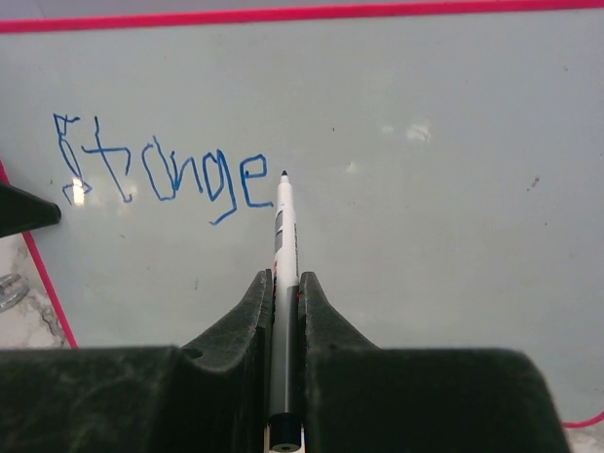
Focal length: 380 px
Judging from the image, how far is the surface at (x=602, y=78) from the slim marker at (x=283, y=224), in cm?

17.9 cm

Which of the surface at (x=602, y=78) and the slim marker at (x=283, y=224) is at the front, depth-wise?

the slim marker at (x=283, y=224)

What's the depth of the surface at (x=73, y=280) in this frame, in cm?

26.6 cm

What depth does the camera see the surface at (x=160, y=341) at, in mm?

288 mm

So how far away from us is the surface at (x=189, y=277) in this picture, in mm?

261 mm

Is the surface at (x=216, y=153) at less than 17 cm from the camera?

no

